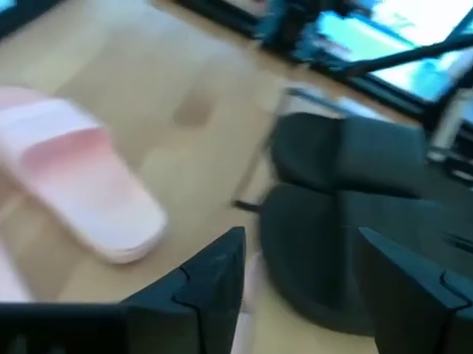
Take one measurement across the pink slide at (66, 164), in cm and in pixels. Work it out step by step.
Actual span: about 9.4 cm
Endpoints: (37, 197), (102, 127)
Apparent span = sqrt((102 - 37)^2 + (197 - 127)^2) = 96 px
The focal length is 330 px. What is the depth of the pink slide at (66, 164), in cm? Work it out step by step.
Distance from the camera = focal length * actual span / apparent span = 330 * 9.4 / 96 = 32.3 cm
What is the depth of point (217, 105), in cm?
52.2
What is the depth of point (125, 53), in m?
0.509
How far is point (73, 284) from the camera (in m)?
0.305
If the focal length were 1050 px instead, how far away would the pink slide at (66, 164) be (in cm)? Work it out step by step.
Distance from the camera = focal length * actual span / apparent span = 1050 * 9.4 / 96 = 102.8 cm
